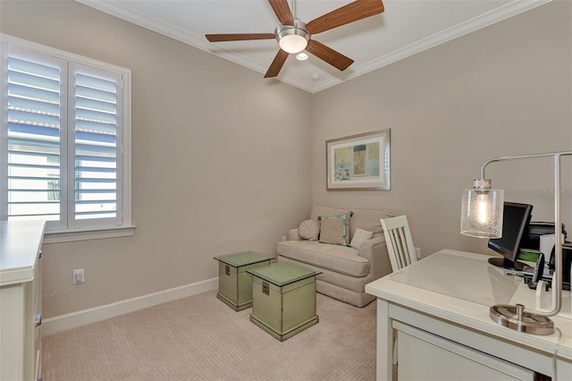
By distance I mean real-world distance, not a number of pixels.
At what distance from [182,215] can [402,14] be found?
3048mm

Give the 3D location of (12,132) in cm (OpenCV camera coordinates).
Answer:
(-211, -45, 197)

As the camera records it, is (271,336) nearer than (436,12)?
Yes

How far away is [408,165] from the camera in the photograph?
10.3 ft

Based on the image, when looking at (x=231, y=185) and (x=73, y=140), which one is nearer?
(x=73, y=140)

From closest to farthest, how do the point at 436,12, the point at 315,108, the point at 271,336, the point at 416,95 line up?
the point at 271,336 < the point at 436,12 < the point at 416,95 < the point at 315,108

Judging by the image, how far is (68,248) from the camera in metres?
2.18

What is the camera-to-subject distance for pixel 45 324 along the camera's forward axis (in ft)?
6.80

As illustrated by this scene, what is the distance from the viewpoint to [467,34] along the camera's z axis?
266cm

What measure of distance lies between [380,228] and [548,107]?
6.10 ft

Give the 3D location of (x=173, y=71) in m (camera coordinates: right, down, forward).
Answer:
(-1.21, -1.29, 2.76)

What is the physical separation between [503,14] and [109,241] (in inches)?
168

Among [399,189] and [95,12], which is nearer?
[95,12]

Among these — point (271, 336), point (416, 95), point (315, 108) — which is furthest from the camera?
point (315, 108)

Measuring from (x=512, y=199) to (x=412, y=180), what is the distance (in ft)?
3.09

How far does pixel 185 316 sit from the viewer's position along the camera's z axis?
2406mm

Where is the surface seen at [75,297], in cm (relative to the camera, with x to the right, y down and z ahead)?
(-183, 93, 221)

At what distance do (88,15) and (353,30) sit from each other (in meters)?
2.53

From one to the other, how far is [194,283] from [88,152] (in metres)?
1.69

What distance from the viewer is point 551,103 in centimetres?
222

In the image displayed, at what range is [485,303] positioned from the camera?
1.07 m

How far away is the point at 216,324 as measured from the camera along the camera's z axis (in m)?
2.27

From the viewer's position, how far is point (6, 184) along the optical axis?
1935mm
